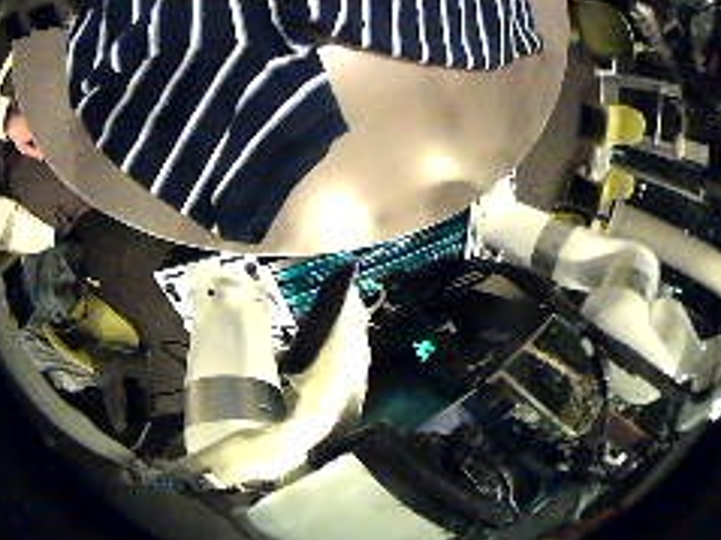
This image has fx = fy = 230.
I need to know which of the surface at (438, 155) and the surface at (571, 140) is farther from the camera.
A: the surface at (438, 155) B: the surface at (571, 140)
B
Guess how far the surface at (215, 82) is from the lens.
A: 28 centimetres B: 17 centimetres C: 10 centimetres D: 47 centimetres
C
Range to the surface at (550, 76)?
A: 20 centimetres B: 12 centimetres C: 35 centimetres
A
